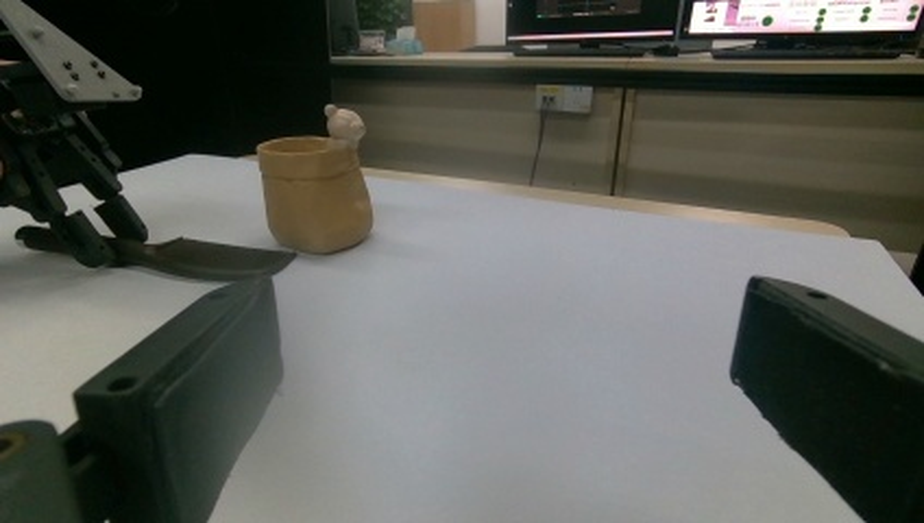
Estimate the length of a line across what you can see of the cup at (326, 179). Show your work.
Actual span ≈ 7.2 cm
Edge pixels: (265, 186), (363, 176)
Span in pixels = √((363 − 265)² + (186 − 176)²) = 99 px
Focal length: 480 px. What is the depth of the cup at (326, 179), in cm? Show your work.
Depth = focal length × actual span / span in pixels = 480 × 7.2 / 99 = 34.9 cm
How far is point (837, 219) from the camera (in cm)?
130.1
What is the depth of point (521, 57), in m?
1.450
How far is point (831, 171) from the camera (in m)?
1.260
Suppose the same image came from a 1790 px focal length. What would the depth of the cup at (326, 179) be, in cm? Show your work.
Depth = focal length × actual span / span in pixels = 1790 × 7.2 / 99 = 130.2 cm
